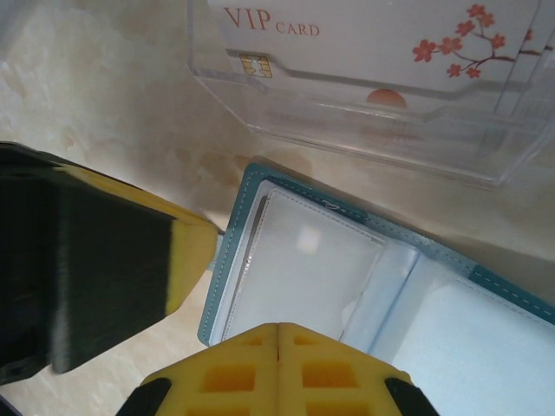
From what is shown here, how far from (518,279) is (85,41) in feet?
0.80

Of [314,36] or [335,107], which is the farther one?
[335,107]

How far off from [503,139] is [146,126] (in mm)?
164

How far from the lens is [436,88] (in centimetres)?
9.3

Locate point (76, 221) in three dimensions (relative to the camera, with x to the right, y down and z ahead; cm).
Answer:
(-5.5, 0.3, 9.2)

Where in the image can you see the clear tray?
(390,147)

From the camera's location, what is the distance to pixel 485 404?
129 millimetres

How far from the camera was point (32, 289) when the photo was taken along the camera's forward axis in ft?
0.32

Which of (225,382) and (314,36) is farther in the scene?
(314,36)

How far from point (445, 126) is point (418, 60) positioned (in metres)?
0.04

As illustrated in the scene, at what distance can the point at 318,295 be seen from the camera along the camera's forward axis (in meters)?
0.14

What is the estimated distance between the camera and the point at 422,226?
0.424 ft

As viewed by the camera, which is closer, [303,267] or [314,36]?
[314,36]

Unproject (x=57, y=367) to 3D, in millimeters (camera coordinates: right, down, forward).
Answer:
(-67, 47, 102)

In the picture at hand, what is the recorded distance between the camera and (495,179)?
116 mm

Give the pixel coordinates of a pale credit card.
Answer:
(364,35)

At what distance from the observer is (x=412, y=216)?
13.1 centimetres

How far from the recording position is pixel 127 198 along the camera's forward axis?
104 millimetres

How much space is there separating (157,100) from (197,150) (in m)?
0.04
